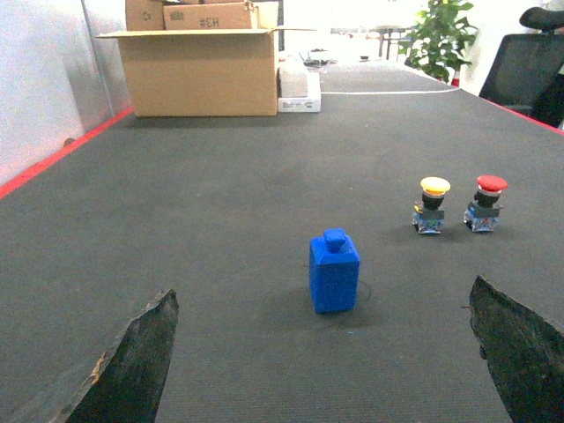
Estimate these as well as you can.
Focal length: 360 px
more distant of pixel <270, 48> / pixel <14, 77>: pixel <270, 48>
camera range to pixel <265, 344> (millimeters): 363
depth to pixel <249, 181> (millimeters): 712
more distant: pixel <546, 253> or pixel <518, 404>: pixel <546, 253>
